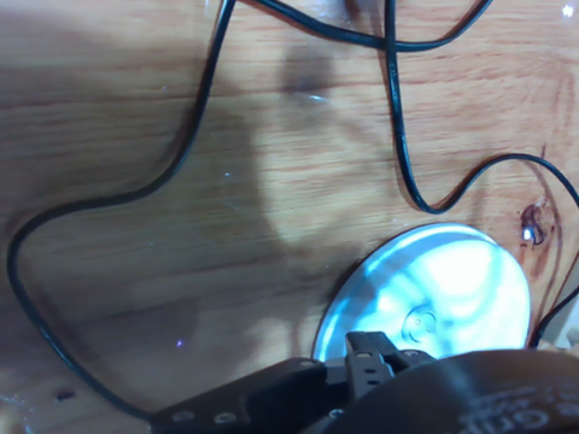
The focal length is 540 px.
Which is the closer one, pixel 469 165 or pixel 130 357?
pixel 130 357

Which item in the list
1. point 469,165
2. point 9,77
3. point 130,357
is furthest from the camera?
point 469,165

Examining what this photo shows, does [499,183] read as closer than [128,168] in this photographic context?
No

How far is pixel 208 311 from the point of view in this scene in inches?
10.05

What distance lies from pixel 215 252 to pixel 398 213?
0.10 metres

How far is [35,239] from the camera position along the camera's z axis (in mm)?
208

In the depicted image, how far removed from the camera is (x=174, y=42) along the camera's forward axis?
0.21m

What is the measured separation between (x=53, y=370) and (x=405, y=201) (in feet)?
0.62

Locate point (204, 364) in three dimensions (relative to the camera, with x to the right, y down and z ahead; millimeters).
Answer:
(-41, 72, 264)

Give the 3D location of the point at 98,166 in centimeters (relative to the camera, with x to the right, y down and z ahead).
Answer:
(-7.4, -1.9, 21.0)

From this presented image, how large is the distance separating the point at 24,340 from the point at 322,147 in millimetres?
153

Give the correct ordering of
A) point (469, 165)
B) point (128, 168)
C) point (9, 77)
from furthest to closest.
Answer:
point (469, 165)
point (128, 168)
point (9, 77)

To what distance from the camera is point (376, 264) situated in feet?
0.93

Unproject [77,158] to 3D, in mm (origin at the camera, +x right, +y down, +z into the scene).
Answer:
(-81, -22, 206)

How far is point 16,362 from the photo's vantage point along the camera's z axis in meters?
0.22

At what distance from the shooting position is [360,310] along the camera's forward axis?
0.28 meters

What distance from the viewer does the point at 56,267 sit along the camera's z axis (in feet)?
0.70

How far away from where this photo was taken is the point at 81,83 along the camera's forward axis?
0.20m

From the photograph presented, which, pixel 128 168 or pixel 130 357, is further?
pixel 130 357

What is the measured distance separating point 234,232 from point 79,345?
0.270 ft

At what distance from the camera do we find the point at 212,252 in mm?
247

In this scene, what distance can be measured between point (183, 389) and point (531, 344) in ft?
0.83

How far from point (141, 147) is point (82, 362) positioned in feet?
0.32
